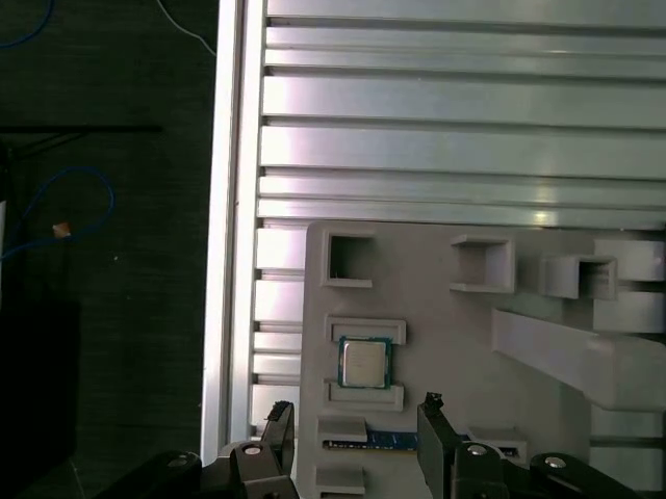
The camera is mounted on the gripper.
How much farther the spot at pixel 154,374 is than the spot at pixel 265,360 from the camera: 85 cm.
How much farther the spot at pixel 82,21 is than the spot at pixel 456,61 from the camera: 90 cm.
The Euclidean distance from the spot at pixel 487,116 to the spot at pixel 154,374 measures 115 cm.
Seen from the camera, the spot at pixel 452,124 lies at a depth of 32 cm.
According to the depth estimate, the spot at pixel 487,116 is 32 cm from the camera.
